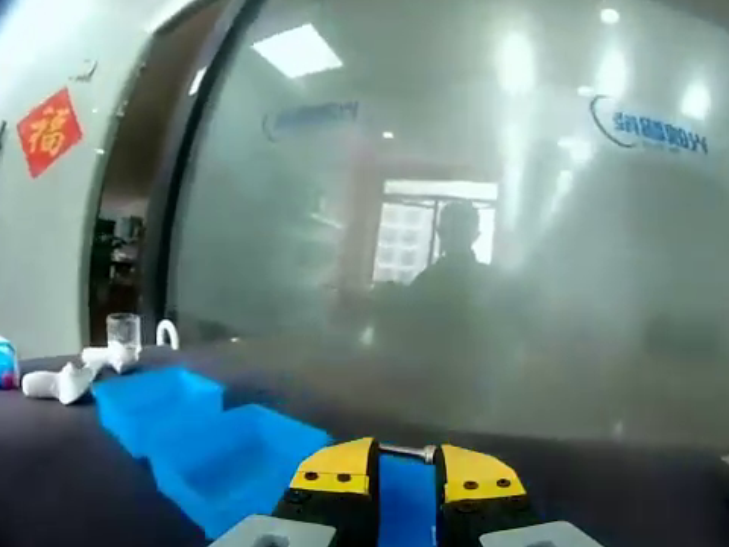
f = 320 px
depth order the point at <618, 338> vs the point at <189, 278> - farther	the point at <189, 278>
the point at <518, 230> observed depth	0.42 meters
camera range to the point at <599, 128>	0.36 meters
